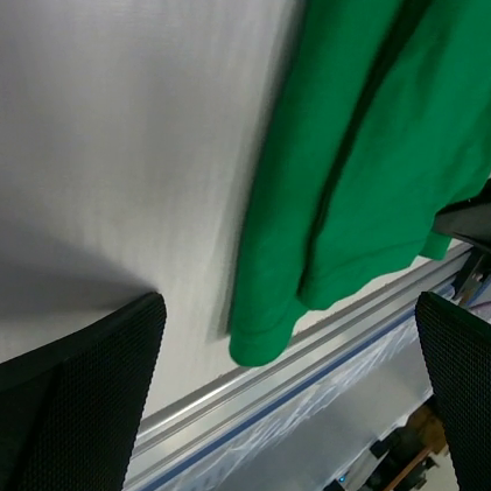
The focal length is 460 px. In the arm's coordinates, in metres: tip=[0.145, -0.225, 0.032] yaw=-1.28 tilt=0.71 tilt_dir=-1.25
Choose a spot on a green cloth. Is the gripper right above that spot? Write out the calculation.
Green cloth: at (414, 61)
Where the gripper would land: (247, 264)
Offset right in the picture ≈ 0.061 m
Offset up in the picture ≈ 0.058 m
Picture right, in the arm's axes = (cos(yaw), sin(yaw)) = (cos(-1.28), sin(-1.28)) = (0.287, -0.958)
Picture up, in the arm's axes = (-sin(yaw), cos(yaw)) = (0.958, 0.287)
Move = offset right × picture right + offset up × picture up = 0.061 × (0.287, -0.958) + 0.058 × (0.958, 0.287) = (0.073, -0.042) m
Goal = tip + move = (0.145, -0.225) + (0.073, -0.042) = (0.218, -0.267) m
Length of the move = √(0.073² + (-0.042)²) = 0.084 m
Lined up (within 0.02 m)? 0.084 ≥ 0.02, so no
